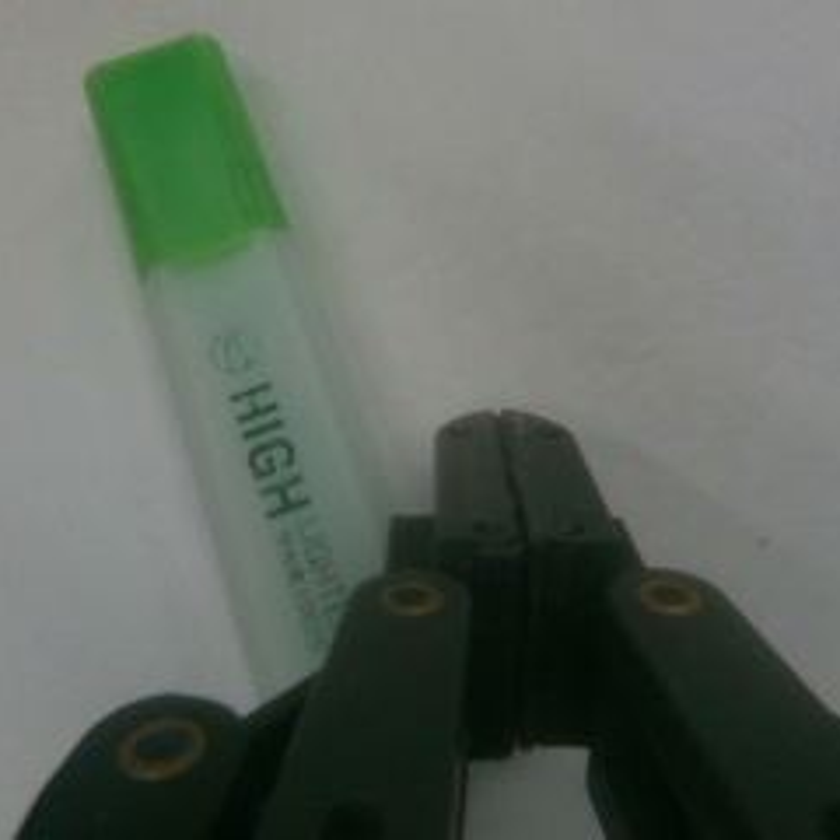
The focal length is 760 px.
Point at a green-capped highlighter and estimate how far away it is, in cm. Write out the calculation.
Location: (292, 498)
Endpoints: (172, 381), (314, 341)
Size in pixels = √((314 - 172)² + (381 - 341)²) = 148 px
True size ≈ 2.3 cm
Depth = focal length × true size / size in pixels = 760 × 2.3 / 148 = 11.8 cm
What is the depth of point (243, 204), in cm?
11.6
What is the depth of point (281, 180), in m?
0.131
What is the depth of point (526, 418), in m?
0.115
